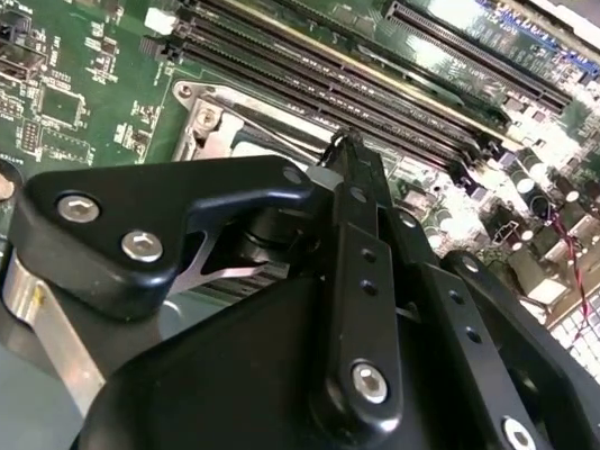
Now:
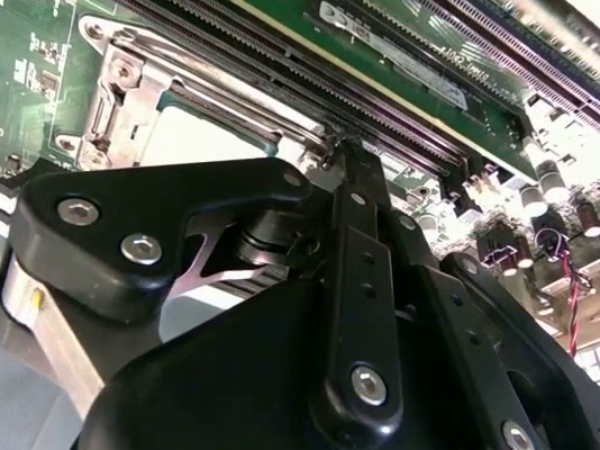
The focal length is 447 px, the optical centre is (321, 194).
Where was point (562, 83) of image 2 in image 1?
[523, 80]
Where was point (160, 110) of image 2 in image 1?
[232, 148]
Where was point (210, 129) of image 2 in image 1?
hidden
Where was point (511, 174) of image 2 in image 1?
[503, 153]
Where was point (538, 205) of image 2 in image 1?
[526, 181]
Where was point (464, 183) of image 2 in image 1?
[469, 170]
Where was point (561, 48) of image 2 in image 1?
[517, 60]
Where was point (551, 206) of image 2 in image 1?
[536, 184]
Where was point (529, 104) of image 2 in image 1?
[503, 103]
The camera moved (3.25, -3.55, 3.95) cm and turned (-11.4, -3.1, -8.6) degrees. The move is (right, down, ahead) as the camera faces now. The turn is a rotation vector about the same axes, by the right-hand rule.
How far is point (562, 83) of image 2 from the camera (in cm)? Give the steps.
Match in image 1: (523, 80)
Lens distortion: small
With the camera's turn undone = (523, 80) rotated by (11.4, 3.1, 8.6) degrees = (592, 12)
Parallax in y = 12 - 83 = -71 px
Pixels from centre = 12 - 194 = -182 px
Depth = (focal length * move down - pixels from centre * move ahead) / parallax = (447 * (-3.55) - (-182) * 3.95) / (-71) = (-1586.85 - (-718.9)) / (-71) = -867.95 / (-71) = 12.2 cm
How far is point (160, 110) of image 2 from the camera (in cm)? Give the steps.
Match in image 1: (232, 148)
Lens distortion: small
With the camera's turn undone = (232, 148) rotated by (11.4, 3.1, 8.6) degrees = (268, 44)
Parallax in x = 268 - 160 = 108 px
Pixels from centre = 268 - 321 = -53 px
Depth = (focal length * move right - pixels from centre * move ahead) / parallax = (447 * 3.25 - (-53) * 3.95) / 108 = (1452.75 - (-209.35)) / 108 = 1662.1 / 108 = 15.4 cm
